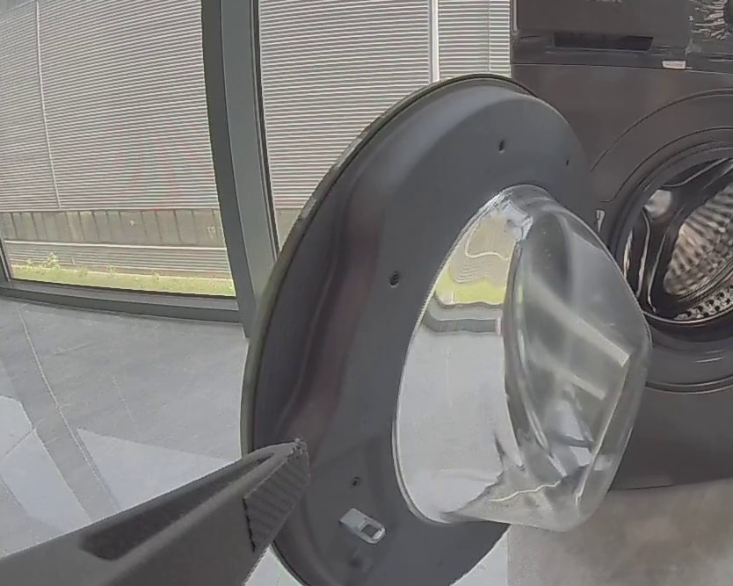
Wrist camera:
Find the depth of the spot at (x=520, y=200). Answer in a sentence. The image puts the spot at (x=520, y=200) at a depth of 0.308 meters.
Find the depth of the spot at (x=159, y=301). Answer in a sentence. The image puts the spot at (x=159, y=301) at a depth of 1.632 meters.
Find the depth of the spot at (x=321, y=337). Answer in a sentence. The image puts the spot at (x=321, y=337) at a depth of 0.245 meters.
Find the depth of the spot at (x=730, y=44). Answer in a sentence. The image puts the spot at (x=730, y=44) at a depth of 0.359 meters.
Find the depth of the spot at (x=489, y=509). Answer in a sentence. The image puts the spot at (x=489, y=509) at a depth of 0.291 meters.
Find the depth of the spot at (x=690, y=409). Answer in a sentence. The image puts the spot at (x=690, y=409) at a depth of 0.592 meters.
